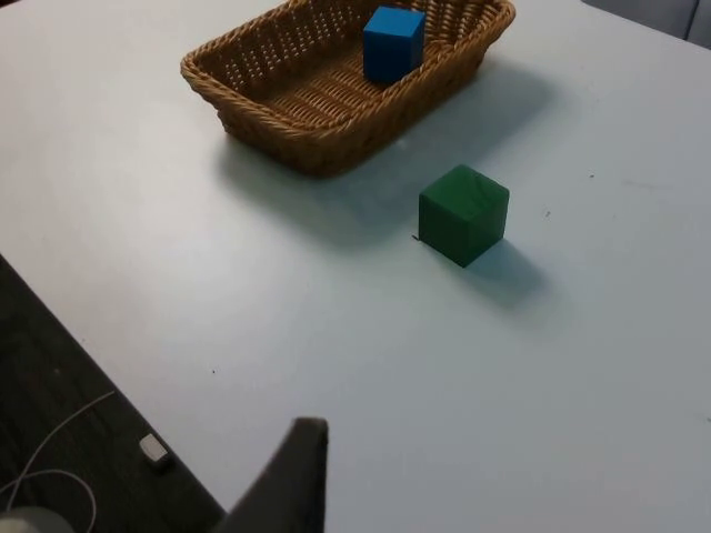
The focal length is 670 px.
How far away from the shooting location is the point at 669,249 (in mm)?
532

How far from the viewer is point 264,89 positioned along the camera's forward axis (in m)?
0.685

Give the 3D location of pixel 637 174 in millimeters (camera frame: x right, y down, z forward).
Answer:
(245, -97, 593)

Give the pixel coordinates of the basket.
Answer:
(257,100)

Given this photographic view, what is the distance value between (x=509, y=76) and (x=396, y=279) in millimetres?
307

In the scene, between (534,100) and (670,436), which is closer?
(670,436)

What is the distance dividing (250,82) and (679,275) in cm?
42.9

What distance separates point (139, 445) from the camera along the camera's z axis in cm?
132.3

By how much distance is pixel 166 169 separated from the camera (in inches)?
24.47

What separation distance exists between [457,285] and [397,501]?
0.584 ft

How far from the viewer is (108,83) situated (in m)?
0.721

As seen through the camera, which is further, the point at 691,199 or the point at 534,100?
the point at 534,100

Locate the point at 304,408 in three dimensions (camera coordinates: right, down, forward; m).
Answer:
(-0.033, 0.081, 0.447)

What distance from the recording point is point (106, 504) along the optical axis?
1.239m

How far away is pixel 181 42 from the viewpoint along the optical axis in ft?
2.530

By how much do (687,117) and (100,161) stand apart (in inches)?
21.73

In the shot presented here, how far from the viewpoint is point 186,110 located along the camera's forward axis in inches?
26.86

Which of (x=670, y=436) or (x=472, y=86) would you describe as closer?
(x=670, y=436)
